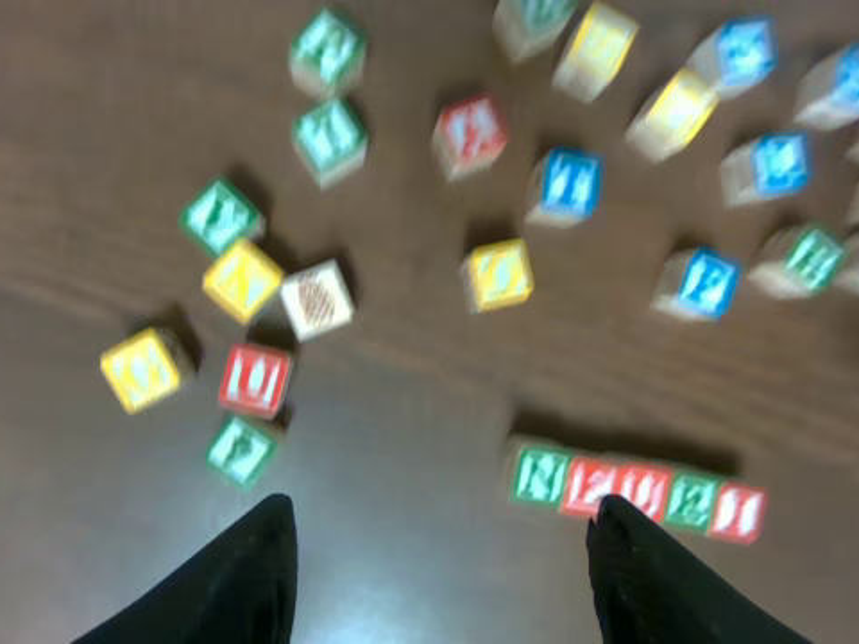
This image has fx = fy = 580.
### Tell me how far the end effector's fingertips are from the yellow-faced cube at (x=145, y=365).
247 mm

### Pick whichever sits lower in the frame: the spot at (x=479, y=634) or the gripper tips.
the spot at (x=479, y=634)

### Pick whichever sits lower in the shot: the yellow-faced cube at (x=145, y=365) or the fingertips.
the fingertips

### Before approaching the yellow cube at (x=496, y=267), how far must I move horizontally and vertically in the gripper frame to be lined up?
32 mm right / 41 mm down

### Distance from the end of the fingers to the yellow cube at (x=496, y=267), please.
233 mm

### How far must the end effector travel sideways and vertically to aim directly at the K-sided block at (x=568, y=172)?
72 mm right / 5 mm up

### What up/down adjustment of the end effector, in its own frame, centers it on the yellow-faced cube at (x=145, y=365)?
76 mm down

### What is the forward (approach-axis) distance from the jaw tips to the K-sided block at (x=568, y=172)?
256 mm

